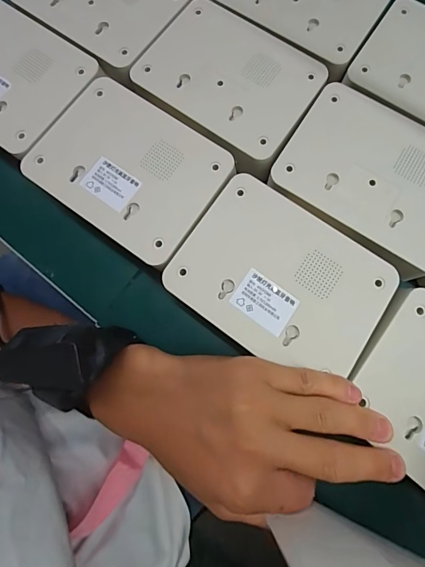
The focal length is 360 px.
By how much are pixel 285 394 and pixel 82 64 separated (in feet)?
0.947

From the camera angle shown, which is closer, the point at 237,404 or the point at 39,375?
the point at 237,404

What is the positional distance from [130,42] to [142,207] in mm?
142

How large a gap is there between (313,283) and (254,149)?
108 millimetres

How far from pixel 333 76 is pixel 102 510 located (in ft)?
1.468

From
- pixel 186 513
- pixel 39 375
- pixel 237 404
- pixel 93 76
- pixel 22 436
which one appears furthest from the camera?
pixel 186 513

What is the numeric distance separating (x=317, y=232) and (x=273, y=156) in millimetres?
67

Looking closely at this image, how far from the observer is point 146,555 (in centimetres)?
42.2

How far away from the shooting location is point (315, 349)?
0.252 metres

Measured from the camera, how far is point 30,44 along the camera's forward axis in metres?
0.278

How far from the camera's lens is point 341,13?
0.842 feet

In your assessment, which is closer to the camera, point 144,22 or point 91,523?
point 144,22

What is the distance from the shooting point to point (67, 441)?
421 mm

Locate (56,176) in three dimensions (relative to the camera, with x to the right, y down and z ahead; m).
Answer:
(-0.118, -0.083, 0.270)

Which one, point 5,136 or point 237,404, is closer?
point 237,404

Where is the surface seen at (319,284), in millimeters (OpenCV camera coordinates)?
(75, -2, 252)

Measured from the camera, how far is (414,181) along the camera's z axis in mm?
249

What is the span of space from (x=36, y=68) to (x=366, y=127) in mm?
274

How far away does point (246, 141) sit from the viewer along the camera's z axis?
0.851 feet

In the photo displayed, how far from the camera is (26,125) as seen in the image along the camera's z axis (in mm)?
274

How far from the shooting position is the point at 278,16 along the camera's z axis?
0.845 feet

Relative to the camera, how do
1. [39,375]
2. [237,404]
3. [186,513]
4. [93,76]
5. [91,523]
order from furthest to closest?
1. [186,513]
2. [91,523]
3. [93,76]
4. [39,375]
5. [237,404]

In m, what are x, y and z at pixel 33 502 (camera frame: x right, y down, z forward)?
(-0.130, 0.152, 0.322)
